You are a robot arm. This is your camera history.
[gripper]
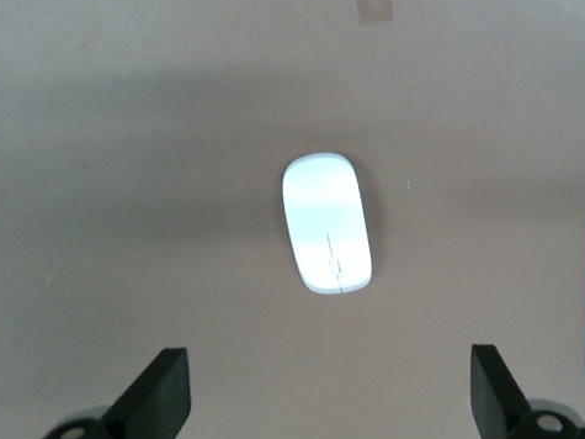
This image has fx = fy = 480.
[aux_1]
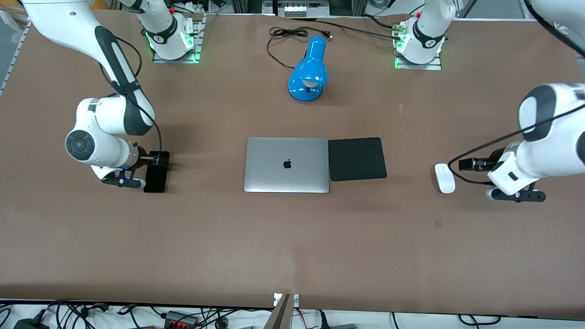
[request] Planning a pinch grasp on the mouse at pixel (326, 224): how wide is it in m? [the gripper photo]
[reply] 0.060
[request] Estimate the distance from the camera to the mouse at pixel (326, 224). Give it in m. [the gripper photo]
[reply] 0.361
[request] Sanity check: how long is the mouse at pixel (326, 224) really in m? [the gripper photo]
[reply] 0.115
